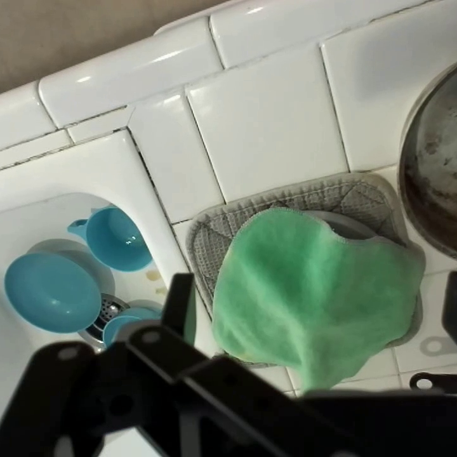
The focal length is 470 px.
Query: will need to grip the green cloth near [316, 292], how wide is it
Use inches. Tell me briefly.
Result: 6.9 inches or so.
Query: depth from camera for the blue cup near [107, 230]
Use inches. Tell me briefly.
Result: Close to 24.3 inches.
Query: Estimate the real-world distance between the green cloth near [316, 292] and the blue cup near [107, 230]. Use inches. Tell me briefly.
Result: That's roughly 13.5 inches.
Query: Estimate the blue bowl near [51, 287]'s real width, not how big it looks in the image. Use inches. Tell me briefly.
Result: About 5.7 inches, judging by the image.
